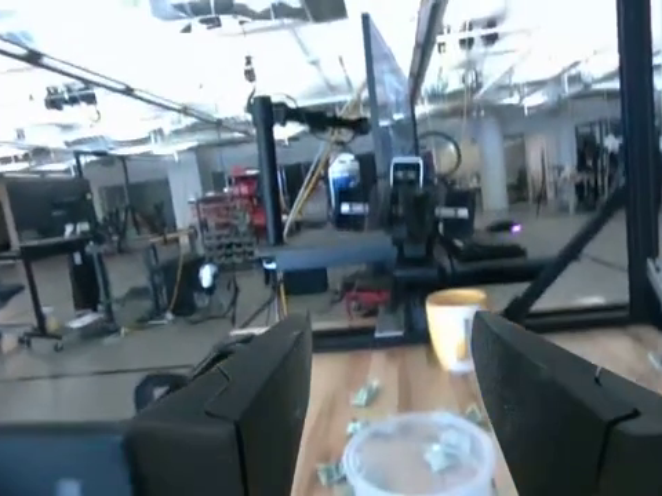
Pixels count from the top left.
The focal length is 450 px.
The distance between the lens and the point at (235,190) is 3.8 metres.
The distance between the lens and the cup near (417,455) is 0.4 metres.
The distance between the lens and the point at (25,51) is 3.4 metres.
